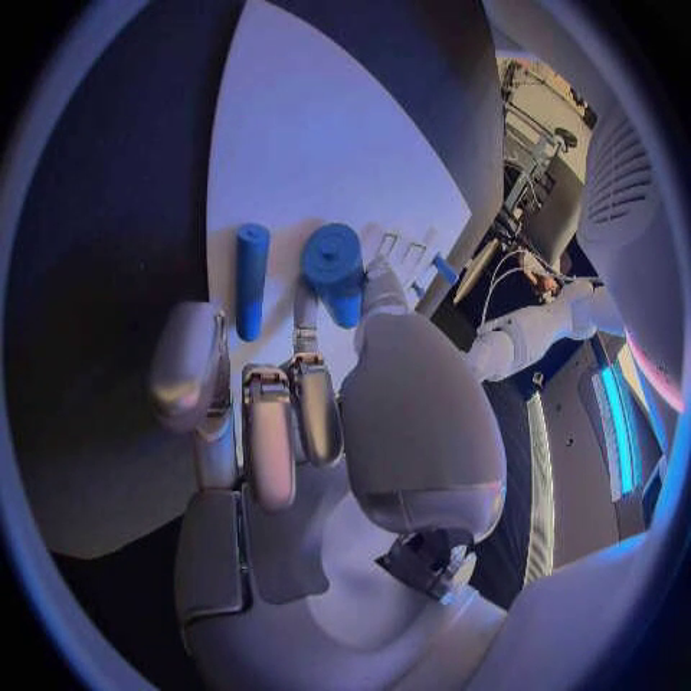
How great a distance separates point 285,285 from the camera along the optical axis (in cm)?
11.7

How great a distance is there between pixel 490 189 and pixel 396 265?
336mm

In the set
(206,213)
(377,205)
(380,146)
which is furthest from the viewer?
(377,205)

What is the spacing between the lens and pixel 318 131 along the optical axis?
0.221ft

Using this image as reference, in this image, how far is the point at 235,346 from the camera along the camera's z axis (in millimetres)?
115

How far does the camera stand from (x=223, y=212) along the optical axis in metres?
0.064

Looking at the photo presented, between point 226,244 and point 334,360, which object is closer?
point 226,244

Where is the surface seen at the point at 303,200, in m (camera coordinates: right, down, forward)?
(-0.019, -0.058, 0.088)

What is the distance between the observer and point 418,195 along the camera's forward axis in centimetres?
14.5

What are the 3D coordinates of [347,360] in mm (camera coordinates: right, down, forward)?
(10, 20, 289)

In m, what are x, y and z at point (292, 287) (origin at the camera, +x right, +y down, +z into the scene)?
(-0.031, -0.030, 0.121)

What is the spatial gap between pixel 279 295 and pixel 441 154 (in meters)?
0.169

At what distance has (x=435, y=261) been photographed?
25.2 cm

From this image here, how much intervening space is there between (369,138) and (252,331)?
107 millimetres

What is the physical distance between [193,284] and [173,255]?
0.053 feet

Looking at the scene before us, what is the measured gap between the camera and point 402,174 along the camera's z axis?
0.387 feet

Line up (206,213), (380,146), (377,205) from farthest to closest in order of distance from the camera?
1. (377,205)
2. (380,146)
3. (206,213)

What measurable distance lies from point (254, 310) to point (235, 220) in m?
0.034

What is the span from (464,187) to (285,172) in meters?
0.248

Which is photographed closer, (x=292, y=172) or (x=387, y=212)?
(x=292, y=172)

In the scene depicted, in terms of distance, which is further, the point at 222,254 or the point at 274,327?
the point at 274,327

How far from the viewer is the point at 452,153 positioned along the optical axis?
135 millimetres

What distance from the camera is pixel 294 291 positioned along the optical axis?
0.410 ft
